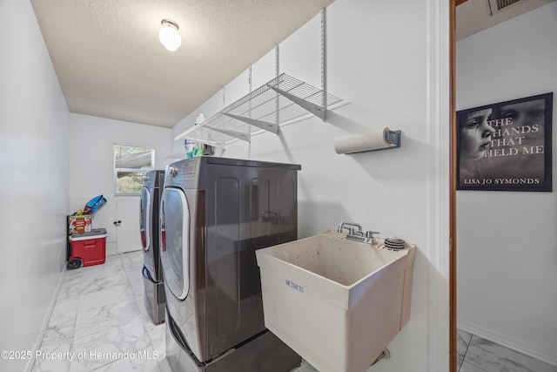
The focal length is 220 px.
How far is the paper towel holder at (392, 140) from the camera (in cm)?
117.3
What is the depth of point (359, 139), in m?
1.210
